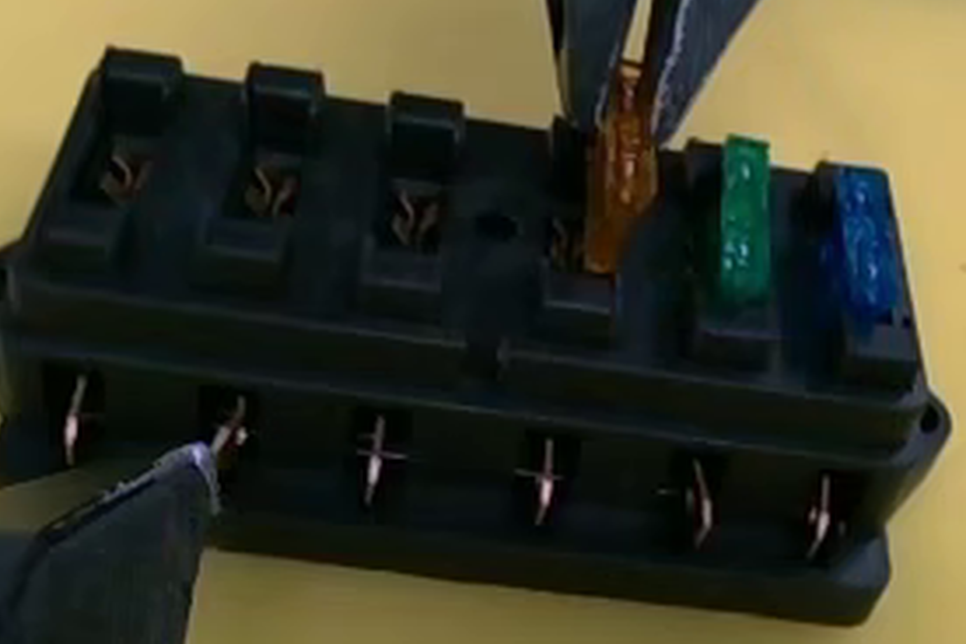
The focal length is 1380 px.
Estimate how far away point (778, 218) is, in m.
0.152
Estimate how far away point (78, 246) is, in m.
0.127
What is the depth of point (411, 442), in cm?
13.9
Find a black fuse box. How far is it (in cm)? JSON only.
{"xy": [337, 288], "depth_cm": 13.4}
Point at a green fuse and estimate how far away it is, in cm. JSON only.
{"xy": [743, 218], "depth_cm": 14.2}
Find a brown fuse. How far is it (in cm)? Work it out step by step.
Location: (617, 194)
Opposite edges: (617, 268), (630, 66)
Apparent size = sqrt((630 - 617)**2 + (268 - 66)**2) = 202 px
True size ~ 2.1 cm
Distance = focal length * true size / apparent size = 1380 * 2.1 / 202 = 14.3 cm
